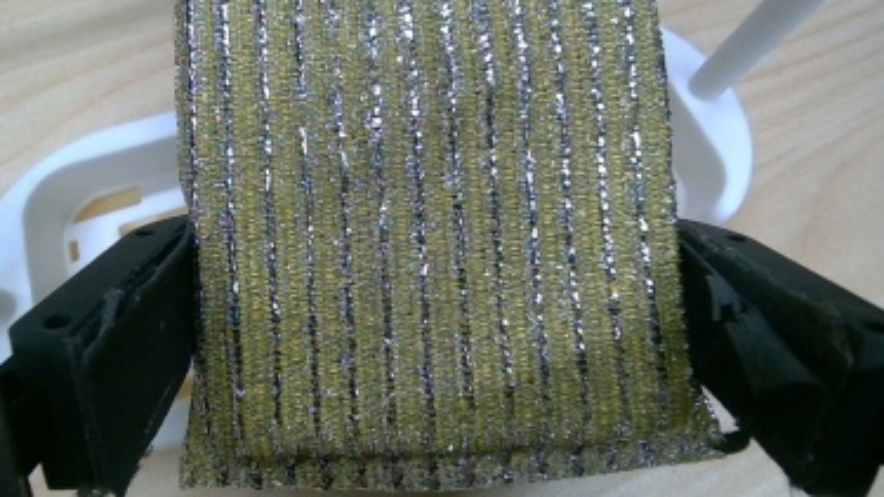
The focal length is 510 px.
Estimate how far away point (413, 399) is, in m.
0.078
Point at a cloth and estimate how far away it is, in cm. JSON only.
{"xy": [425, 137], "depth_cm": 8.1}
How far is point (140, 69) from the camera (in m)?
0.144
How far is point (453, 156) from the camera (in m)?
0.081
